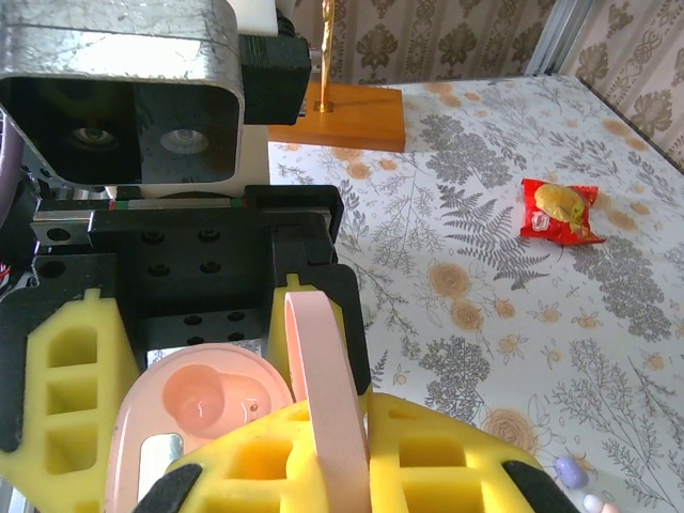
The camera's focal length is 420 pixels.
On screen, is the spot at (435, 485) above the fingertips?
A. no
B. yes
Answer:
A
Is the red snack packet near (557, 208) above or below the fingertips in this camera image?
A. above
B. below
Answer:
A
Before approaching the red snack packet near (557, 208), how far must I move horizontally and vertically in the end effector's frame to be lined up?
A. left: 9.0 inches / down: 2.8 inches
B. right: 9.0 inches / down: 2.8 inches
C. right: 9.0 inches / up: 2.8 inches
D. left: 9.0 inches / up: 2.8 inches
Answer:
B
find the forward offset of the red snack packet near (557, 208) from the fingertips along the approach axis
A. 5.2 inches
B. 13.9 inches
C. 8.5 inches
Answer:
B
